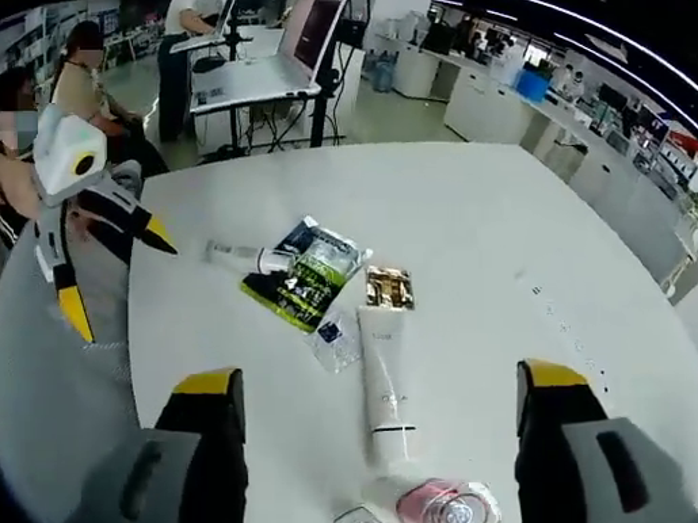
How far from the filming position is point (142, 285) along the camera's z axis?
31.9 cm

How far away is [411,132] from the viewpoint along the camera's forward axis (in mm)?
2461

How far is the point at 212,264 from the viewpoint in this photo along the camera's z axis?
36.1 cm

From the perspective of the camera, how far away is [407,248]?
434 mm

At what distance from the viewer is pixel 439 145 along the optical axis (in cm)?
70.8

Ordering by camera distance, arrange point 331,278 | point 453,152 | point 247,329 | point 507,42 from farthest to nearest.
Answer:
point 507,42
point 453,152
point 331,278
point 247,329

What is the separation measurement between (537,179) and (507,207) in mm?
288

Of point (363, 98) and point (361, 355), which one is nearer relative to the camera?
point (361, 355)

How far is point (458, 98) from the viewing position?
2.442m

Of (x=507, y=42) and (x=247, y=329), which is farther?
(x=507, y=42)

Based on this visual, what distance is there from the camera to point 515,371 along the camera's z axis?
0.312 meters

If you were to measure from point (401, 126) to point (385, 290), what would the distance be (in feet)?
8.392

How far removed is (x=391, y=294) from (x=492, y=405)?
197 mm

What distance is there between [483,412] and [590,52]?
599.8cm

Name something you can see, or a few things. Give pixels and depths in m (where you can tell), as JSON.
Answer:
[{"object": "white tube", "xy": [385, 386], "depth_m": 0.266}, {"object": "upright pink-capped bottle", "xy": [447, 512]}]

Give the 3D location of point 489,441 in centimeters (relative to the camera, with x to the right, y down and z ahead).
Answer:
(15.4, 21.2, 25.1)

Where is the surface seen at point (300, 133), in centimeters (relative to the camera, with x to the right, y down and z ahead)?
(-38.7, -95.6, 198.2)

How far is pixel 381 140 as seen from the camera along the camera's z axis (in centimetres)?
224.4
